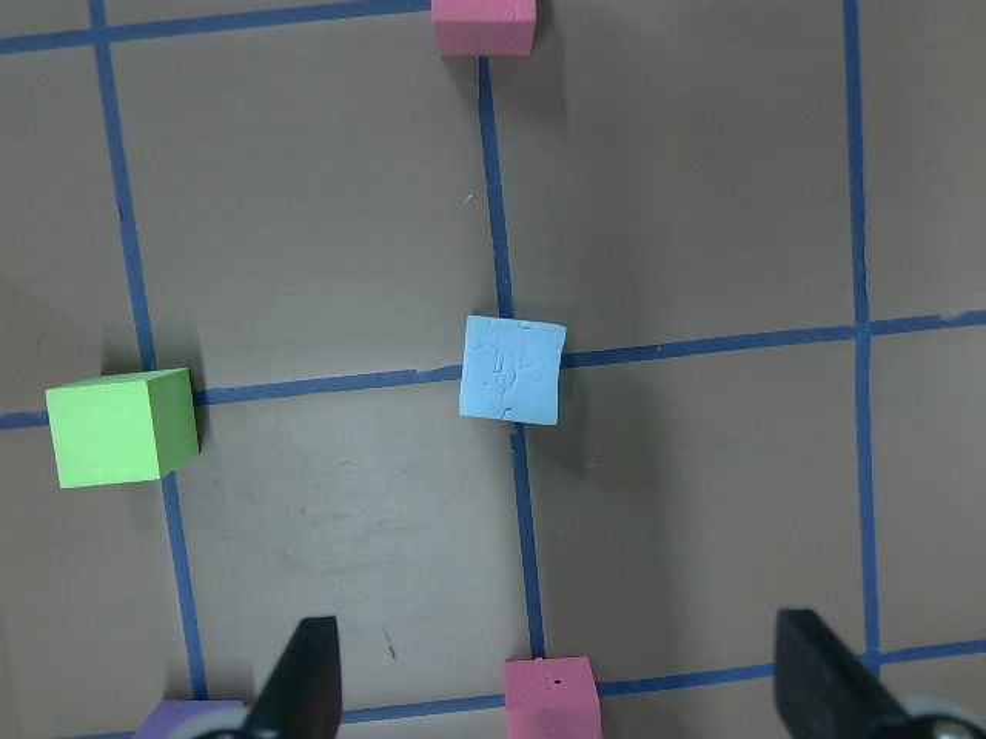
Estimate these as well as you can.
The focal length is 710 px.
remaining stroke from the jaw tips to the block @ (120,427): 258 mm
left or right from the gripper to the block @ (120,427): left
